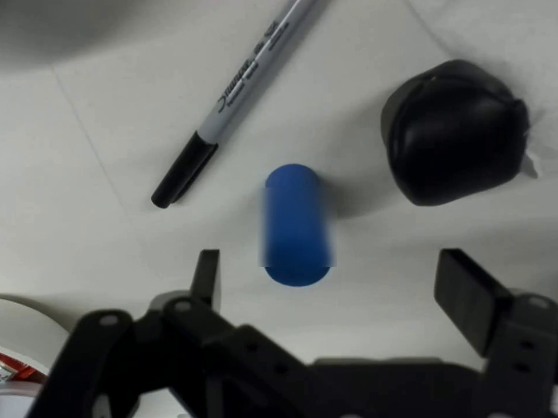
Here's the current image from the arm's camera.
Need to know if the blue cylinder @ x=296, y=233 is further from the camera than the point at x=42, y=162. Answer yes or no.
no

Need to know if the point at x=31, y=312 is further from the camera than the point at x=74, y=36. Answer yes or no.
yes

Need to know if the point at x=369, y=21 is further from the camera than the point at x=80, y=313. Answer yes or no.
no

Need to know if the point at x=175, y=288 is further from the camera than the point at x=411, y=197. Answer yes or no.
yes

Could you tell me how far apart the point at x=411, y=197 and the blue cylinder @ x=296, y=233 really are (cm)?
5.1 centimeters

